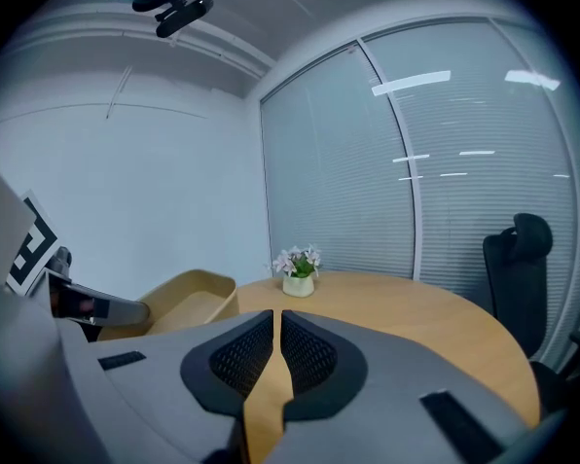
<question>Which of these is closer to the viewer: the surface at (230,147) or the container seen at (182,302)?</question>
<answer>The container seen at (182,302)</answer>
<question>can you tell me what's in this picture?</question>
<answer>a fisheye view past a gripper's jaws of a round wooden table with a tan bin and a small pot of flowers on it, in an office with blinds behind glass and a black chair.</answer>
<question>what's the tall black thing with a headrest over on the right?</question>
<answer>an office chair</answer>
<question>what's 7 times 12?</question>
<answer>84</answer>
